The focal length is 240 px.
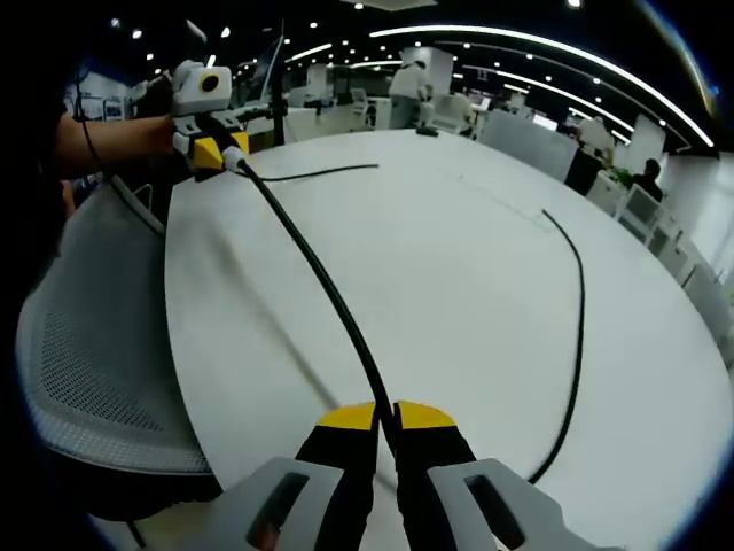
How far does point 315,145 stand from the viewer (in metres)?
0.655

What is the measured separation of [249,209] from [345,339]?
29.4 cm

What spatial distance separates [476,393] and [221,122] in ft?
1.284

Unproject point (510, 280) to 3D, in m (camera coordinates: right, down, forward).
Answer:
(0.168, -0.005, 0.272)

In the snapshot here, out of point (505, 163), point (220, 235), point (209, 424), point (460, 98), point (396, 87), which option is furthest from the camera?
point (396, 87)

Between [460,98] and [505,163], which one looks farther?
[460,98]

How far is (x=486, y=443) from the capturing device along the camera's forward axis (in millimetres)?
141

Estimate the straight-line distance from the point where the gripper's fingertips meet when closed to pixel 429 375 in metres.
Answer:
0.070

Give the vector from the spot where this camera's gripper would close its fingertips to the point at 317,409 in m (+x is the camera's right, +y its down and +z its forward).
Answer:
(-0.047, 0.029, 0.032)

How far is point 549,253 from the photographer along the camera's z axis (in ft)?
1.080

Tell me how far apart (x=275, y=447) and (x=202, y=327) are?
0.138 metres

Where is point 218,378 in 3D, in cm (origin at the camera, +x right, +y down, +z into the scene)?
(-13.2, 7.9, 16.1)

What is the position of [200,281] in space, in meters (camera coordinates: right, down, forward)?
(-0.210, -0.003, 0.234)

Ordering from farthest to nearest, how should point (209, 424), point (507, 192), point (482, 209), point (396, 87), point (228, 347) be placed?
point (396, 87) > point (507, 192) > point (482, 209) > point (228, 347) > point (209, 424)

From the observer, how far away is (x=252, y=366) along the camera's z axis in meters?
0.175

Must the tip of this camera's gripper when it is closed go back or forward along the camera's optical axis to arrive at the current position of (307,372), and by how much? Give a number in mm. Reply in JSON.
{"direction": "forward", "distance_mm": 52}

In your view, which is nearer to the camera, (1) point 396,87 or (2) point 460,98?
(2) point 460,98

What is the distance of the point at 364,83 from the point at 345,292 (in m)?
6.274

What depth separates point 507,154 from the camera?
895 mm

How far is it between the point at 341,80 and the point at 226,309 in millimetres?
6225

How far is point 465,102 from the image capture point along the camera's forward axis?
2.437 metres

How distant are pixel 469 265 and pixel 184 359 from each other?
331mm

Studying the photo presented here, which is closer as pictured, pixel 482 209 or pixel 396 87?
pixel 482 209

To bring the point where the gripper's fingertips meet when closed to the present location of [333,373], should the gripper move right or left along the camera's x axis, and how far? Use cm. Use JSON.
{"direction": "left", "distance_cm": 3.8}

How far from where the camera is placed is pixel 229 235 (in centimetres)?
29.8

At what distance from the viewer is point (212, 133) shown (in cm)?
20.2

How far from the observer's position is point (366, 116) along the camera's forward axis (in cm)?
409.1
